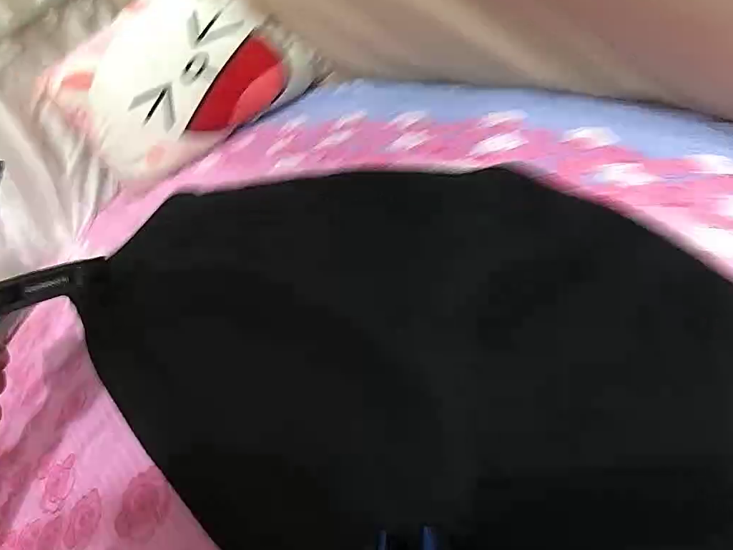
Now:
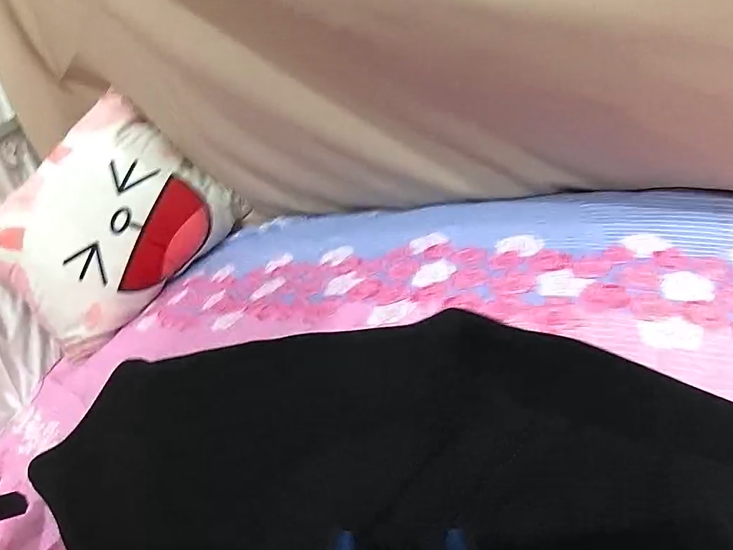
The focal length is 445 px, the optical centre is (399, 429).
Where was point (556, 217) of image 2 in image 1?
[636, 121]
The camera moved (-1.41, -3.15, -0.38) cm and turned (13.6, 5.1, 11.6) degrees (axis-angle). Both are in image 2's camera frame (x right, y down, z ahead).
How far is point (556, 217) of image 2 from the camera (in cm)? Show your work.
Match in image 1: (636, 121)
Lens distortion: too large to triangulate
Estimated depth ≈ 32.3 cm
